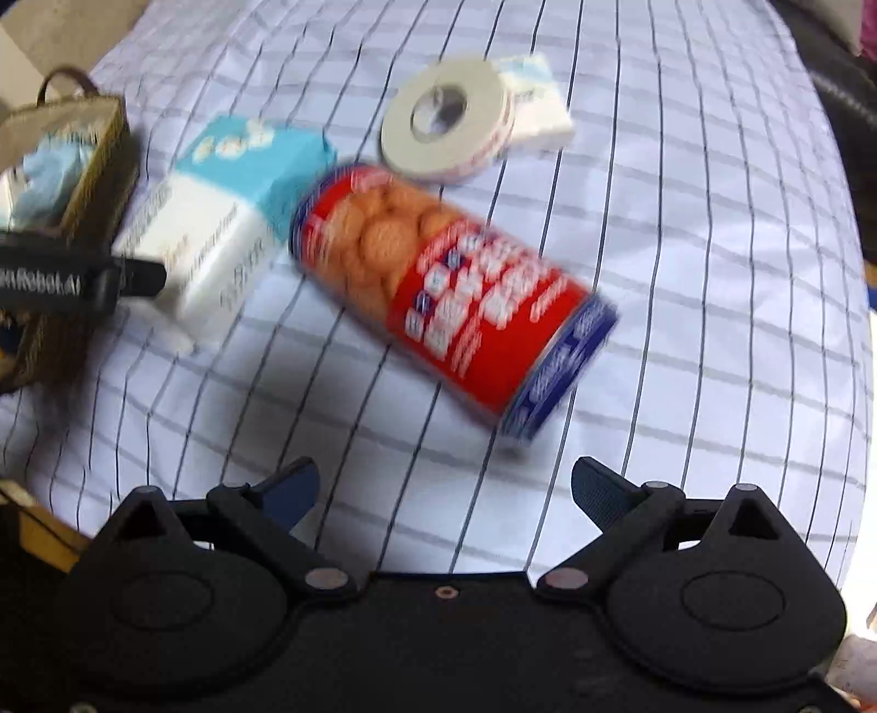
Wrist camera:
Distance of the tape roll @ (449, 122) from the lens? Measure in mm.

It's 250 mm away.

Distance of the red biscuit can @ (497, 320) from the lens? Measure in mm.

It's 168 mm away.

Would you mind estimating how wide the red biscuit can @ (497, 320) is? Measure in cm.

I'd say 7.0 cm.

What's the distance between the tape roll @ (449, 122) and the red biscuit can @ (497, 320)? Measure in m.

Around 0.172 m.

